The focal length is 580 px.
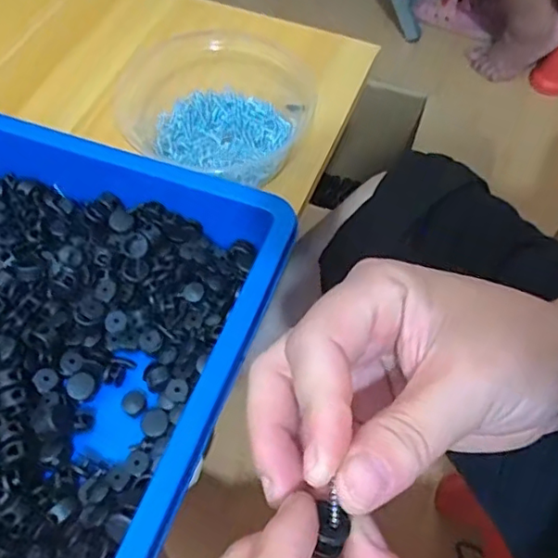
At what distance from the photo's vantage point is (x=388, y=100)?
2.883 feet

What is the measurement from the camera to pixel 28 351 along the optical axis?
1.118ft

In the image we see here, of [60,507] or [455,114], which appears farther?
[455,114]

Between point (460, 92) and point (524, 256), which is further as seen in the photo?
point (460, 92)

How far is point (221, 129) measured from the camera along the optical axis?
0.450 m

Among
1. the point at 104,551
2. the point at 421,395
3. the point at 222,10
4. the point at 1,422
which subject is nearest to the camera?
the point at 421,395

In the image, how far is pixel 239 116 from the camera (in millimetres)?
452

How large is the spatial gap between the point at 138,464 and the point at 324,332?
7.60 inches

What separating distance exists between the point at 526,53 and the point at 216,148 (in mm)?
1037

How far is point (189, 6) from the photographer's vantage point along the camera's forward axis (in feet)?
1.806

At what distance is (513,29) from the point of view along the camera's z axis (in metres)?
1.198

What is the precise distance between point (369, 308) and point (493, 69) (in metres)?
1.240

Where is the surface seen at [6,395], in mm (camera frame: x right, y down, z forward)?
(-150, 64, 324)

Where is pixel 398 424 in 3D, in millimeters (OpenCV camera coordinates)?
(33, 41, 164)

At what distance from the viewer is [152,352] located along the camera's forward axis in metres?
0.357

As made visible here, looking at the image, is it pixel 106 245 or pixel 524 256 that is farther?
pixel 524 256

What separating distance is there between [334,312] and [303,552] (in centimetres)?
6.7

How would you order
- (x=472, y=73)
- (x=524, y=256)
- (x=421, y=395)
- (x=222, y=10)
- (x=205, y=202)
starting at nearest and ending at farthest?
(x=421, y=395) < (x=205, y=202) < (x=524, y=256) < (x=222, y=10) < (x=472, y=73)

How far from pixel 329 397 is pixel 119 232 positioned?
0.841ft

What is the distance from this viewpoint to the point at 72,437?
0.333m

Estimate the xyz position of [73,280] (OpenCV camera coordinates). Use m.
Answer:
(-0.124, 0.001, 0.354)

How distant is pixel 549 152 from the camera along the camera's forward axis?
4.042 feet

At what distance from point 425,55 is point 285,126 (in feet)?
3.226
